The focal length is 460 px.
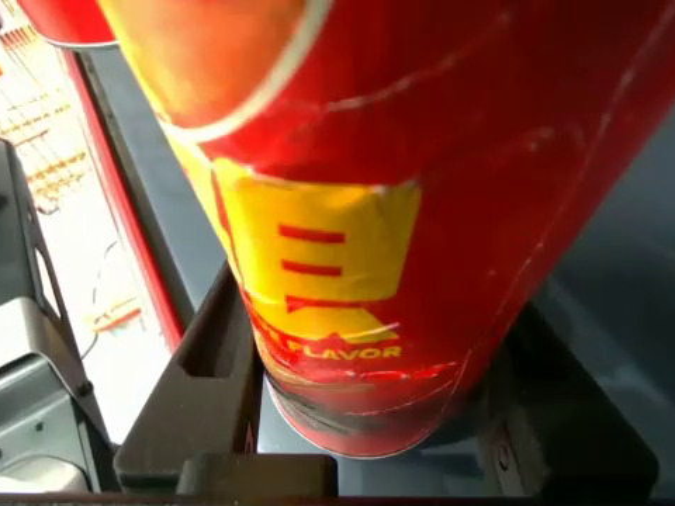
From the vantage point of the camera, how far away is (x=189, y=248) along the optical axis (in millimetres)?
208

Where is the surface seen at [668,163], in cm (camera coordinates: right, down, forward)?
(14.9, -4.0, 20.8)

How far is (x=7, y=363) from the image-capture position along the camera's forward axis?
307 mm

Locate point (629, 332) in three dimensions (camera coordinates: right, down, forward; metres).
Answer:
(0.108, 0.029, 0.171)

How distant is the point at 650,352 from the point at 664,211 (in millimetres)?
66

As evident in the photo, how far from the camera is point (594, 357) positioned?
16.8 centimetres

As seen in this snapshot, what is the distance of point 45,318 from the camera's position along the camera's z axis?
0.335m

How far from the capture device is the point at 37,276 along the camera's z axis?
351mm

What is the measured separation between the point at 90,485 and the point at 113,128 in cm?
22.0

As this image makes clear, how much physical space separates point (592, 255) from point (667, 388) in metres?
0.055

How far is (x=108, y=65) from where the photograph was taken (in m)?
0.281

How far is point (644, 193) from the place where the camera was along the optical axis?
0.202 m

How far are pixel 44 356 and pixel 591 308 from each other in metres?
0.334

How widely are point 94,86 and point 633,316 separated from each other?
30.5 centimetres

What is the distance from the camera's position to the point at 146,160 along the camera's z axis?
0.238 meters

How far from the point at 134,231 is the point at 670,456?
0.226m

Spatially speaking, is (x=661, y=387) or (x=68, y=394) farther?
(x=68, y=394)

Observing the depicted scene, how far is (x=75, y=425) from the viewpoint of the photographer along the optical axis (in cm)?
30.5

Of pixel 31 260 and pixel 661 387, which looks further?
pixel 31 260

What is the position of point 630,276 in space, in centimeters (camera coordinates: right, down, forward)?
(11.5, 0.9, 18.3)
